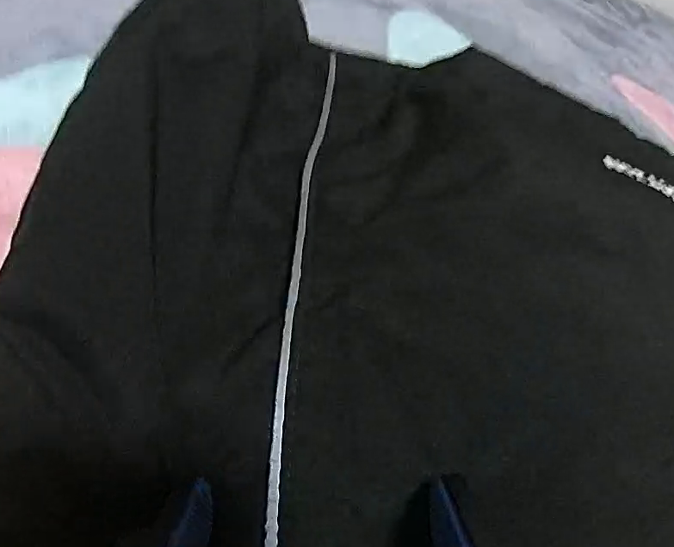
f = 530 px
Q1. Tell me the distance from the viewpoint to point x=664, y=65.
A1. 729 mm.

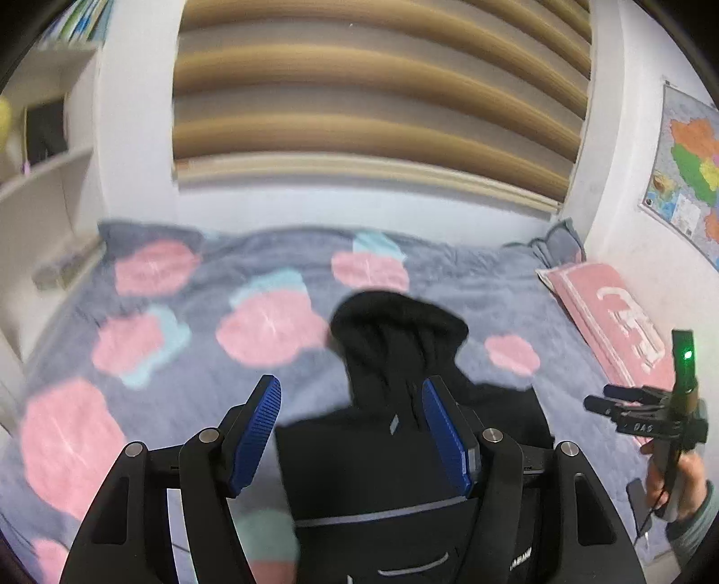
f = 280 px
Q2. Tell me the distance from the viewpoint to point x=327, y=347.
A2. 541 mm.

